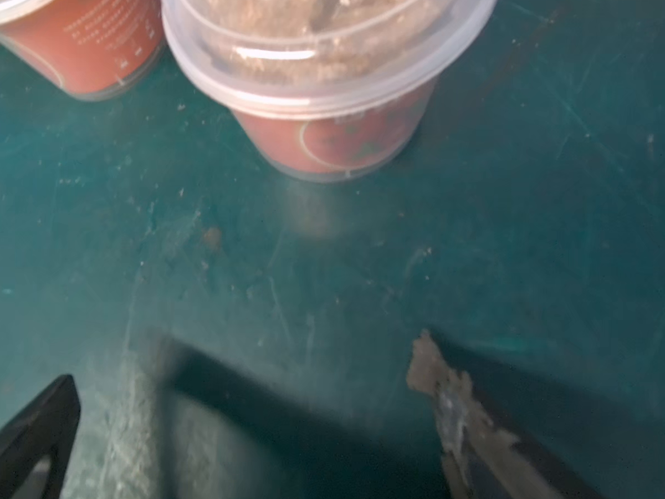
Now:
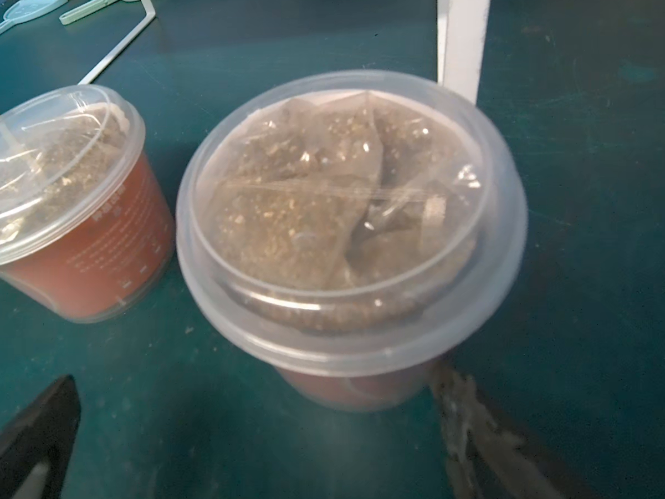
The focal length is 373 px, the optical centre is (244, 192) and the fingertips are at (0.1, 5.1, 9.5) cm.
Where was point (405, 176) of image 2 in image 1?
out of view
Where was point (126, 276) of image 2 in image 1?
[122, 56]
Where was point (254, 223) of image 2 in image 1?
out of view
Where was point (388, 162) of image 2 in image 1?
out of view
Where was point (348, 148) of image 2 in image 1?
out of view
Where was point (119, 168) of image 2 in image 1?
out of view
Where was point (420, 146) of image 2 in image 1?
out of view
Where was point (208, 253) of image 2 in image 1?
[187, 16]
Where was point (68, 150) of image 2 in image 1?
out of view
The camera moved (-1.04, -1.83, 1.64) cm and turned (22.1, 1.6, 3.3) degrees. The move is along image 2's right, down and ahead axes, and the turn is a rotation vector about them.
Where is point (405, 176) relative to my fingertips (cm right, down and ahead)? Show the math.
Match in image 1: out of view, so can't triangulate
Depth by eye ≈ 9.3 cm
Right of the camera = (x − centre x) × depth ÷ focal length = (405 − 244) × 9.3 ÷ 373 = 4.0 cm
Down from the camera = (y − centre y) × depth ÷ focal length = (176 − 192) × 9.3 ÷ 373 = -0.4 cm
From the fingertips = (right, down, depth) − fingertips = (4.0, -0.4, 9.3) − (0.1, 5.1, 9.5) = (3.9, -5.5, -0.2) cm
Between the fingers? no
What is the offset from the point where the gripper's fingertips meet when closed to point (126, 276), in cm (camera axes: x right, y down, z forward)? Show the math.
Match in image 1: (122, 56)
Lens distortion: small, but non-square pixels can throw off triangulation
Depth by eye ≈ 14.6 cm
Right of the camera ≈ -4.7 cm
Down from the camera ≈ 3.1 cm
From the fingertips = (right, down, depth) − fingertips = (-4.7, 3.1, 14.6) − (0.1, 5.1, 9.5) = (-4.8, -2.0, 5.1) cm
Between the fingers? no
